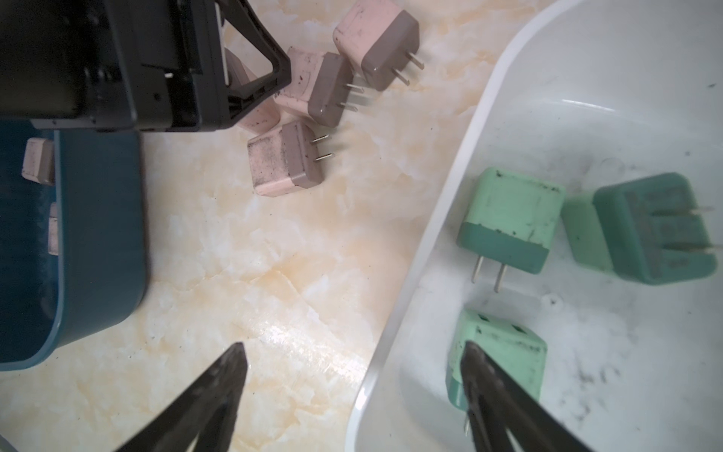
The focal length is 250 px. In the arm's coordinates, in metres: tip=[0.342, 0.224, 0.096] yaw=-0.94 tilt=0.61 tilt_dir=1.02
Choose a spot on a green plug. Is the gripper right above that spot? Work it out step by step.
Green plug: at (513, 211)
Going straight down, the gripper lands at: (388, 312)
Error right in the picture ≈ 0.071 m
Error up in the picture ≈ 0.060 m
Picture right, in the arm's axes = (cos(yaw), sin(yaw)) = (cos(-0.94), sin(-0.94)) = (0.590, -0.808)
Picture up, in the arm's axes = (-sin(yaw), cos(yaw)) = (0.808, 0.590)
Move = error right · picture right + error up · picture up = 0.071 · (0.590, -0.808) + 0.060 · (0.808, 0.590) = (0.090, -0.022) m
New position = tip + move = (0.342, 0.224) + (0.090, -0.022) = (0.432, 0.202) m
Length of the move = √(0.090² + (-0.022)²) = 0.093 m
Lined up (within 0.02 m)? 0.093 ≥ 0.02, so no
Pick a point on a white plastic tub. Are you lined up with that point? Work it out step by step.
White plastic tub: at (601, 106)
Going straight down, the gripper lands at: (388, 312)
Error right in the picture ≈ 0.128 m
Error up in the picture ≈ 0.122 m
Picture right, in the arm's axes = (cos(yaw), sin(yaw)) = (cos(-0.94), sin(-0.94)) = (0.590, -0.808)
Picture up, in the arm's axes = (-sin(yaw), cos(yaw)) = (0.808, 0.590)
Move = error right · picture right + error up · picture up = 0.128 · (0.590, -0.808) + 0.122 · (0.808, 0.590) = (0.174, -0.031) m
New position = tip + move = (0.342, 0.224) + (0.174, -0.031) = (0.516, 0.193) m
Length of the move = √(0.174² + (-0.031)²) = 0.177 m
Lined up (within 0.02 m)? 0.177 ≥ 0.02, so no
